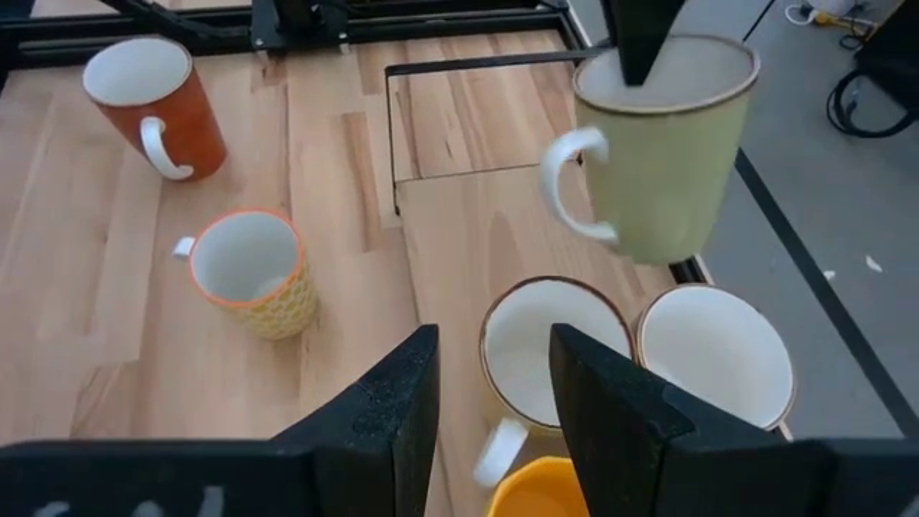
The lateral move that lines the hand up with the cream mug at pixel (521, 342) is 1.1 inches right.
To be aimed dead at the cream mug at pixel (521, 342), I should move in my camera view down.
